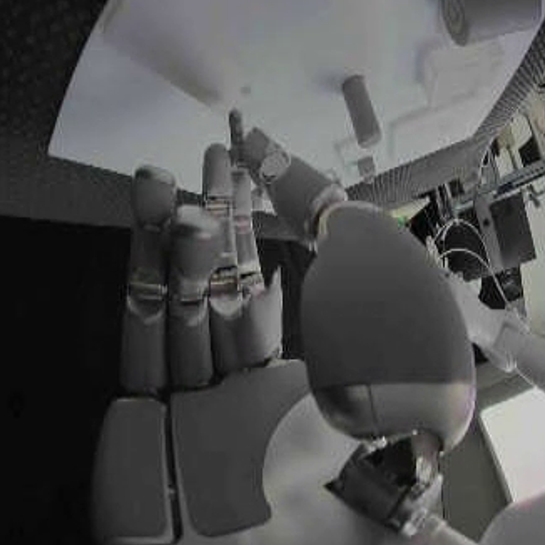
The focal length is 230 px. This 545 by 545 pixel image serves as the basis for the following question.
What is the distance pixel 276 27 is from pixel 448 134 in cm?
30.2

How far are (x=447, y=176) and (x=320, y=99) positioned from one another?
571 mm

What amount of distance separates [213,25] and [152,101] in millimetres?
63

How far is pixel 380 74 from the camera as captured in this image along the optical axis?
0.127 meters

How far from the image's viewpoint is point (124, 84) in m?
0.092

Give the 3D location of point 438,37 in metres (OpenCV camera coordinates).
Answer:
(0.116, -0.126, 0.092)

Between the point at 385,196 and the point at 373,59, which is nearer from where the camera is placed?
the point at 373,59

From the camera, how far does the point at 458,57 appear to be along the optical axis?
10.1 cm

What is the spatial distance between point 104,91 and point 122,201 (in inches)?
6.13

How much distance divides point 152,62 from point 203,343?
0.107m

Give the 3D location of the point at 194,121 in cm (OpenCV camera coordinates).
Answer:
(-5.7, -8.5, 14.0)

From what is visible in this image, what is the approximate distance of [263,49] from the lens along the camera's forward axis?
8.9cm

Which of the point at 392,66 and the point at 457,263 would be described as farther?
the point at 457,263

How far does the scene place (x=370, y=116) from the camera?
0.114 meters

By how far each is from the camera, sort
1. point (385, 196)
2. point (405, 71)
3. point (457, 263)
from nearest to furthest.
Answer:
point (405, 71) < point (385, 196) < point (457, 263)

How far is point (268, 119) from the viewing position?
5.80 inches

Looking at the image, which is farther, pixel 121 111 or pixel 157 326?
pixel 121 111

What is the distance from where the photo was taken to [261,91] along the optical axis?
4.63 inches

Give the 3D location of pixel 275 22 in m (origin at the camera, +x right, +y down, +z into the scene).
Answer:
(0.000, -0.091, 0.076)

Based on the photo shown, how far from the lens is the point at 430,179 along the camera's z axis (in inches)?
18.30

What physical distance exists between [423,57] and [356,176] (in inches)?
8.08

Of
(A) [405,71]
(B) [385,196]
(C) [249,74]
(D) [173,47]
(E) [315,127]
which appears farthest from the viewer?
(B) [385,196]

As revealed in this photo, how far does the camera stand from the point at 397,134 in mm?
211
